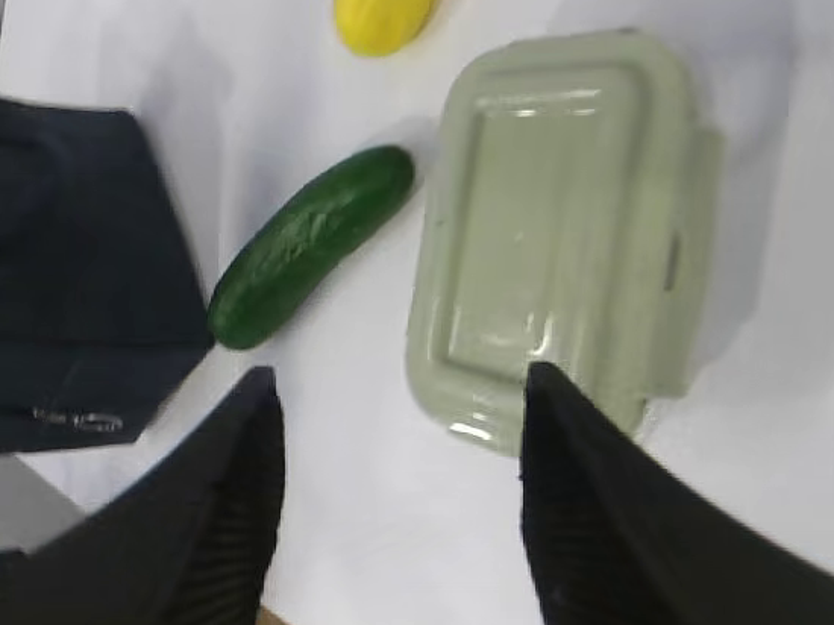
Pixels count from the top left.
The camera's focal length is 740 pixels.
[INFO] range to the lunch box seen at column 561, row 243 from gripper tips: 5.3 in
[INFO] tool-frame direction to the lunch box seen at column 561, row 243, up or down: down
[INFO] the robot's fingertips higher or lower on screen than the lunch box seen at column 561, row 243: lower
